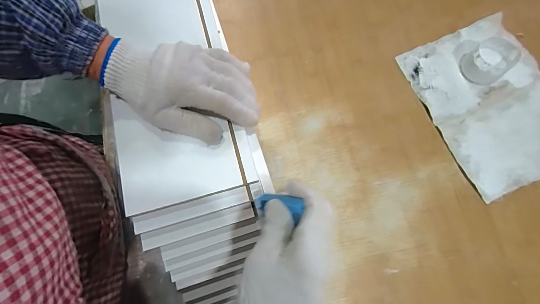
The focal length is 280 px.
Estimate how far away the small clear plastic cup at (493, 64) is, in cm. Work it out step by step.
Endpoints: (465, 78), (514, 44)
Actual size ≈ 9.7 cm
Apparent size = √((514 − 465)² + (78 − 44)²) = 60 px
Depth = focal length × actual size / apparent size = 280 × 9.7 / 60 = 45.3 cm
